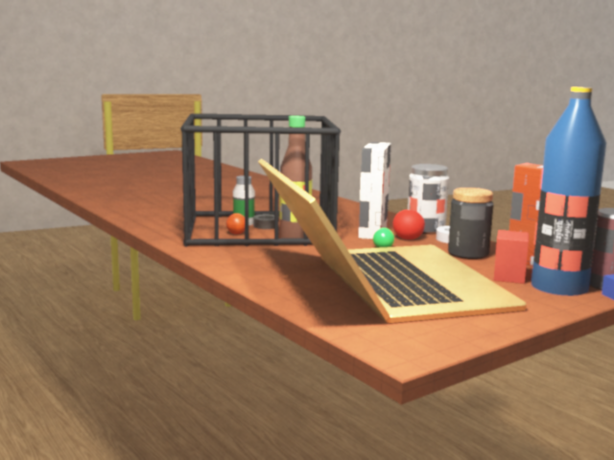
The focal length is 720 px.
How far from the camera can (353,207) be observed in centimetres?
165.1

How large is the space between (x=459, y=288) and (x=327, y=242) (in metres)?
0.221

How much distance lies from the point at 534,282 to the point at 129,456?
1.273 m

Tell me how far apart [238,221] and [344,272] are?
15.19 inches

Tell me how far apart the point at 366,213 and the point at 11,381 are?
1524mm

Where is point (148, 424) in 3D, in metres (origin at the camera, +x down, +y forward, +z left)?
(0.559, 2.091, 0.456)

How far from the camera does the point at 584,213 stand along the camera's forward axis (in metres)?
1.046

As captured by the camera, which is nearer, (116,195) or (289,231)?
(289,231)

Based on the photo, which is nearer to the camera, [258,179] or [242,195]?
[242,195]

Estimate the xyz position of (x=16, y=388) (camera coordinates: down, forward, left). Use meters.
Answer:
(0.497, 2.297, 0.907)

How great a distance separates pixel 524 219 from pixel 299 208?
16.73 inches

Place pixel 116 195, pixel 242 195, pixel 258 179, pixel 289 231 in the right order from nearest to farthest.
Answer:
pixel 289 231 → pixel 242 195 → pixel 116 195 → pixel 258 179

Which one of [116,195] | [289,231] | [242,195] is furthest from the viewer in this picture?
[116,195]

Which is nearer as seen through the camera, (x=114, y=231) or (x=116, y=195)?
(x=114, y=231)

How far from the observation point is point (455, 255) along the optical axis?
1265 millimetres

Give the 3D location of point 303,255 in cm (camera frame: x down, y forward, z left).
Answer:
(4.5, 126.5, 0.6)

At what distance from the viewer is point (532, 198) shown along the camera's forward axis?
47.35 inches

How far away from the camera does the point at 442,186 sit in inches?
55.21

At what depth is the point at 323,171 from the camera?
4.846 ft

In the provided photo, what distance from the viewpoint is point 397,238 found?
139.2 centimetres

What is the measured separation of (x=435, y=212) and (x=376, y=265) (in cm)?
29.5

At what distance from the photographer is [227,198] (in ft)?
5.623

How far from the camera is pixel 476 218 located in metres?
1.232
